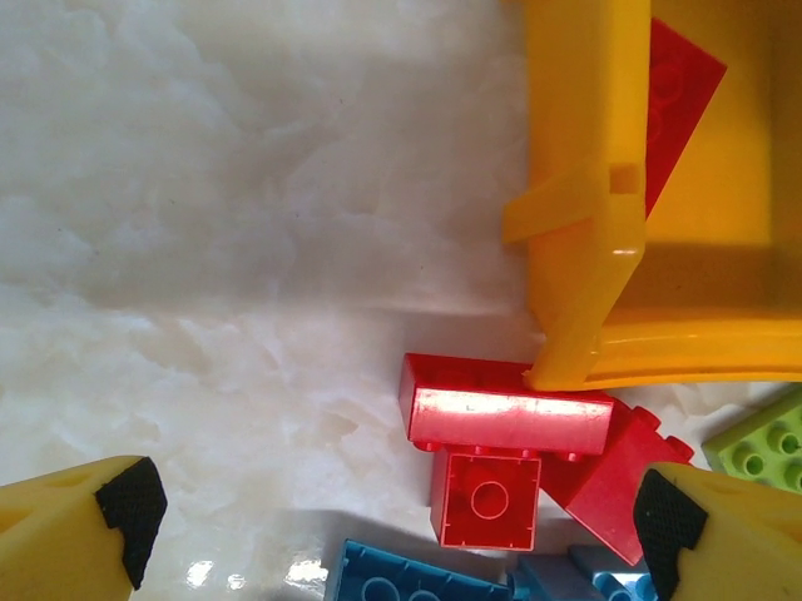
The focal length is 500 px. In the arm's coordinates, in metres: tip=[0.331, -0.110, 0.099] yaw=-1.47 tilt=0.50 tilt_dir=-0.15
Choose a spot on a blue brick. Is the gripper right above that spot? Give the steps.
Blue brick: at (371, 575)
Spot straight below the gripper: (363, 405)
Error right in the image ≈ 0.002 m
Error up in the image ≈ -0.057 m
Image right, in the arm's axes = (cos(yaw), sin(yaw)) = (cos(-1.47), sin(-1.47)) = (0.101, -0.995)
Image up, in the arm's axes = (-sin(yaw), cos(yaw)) = (0.995, 0.101)
Move = error right * image right + error up * image up = 0.002 * (0.101, -0.995) + (-0.057) * (0.995, 0.101) = (-0.057, -0.008) m
New position = tip + move = (0.331, -0.110) + (-0.057, -0.008) = (0.274, -0.118) m
Length of the move = sqrt((-0.057)^2 + (-0.008)^2) = 0.058 m
Lined up (within 0.02 m)? 0.058 >= 0.02, so no
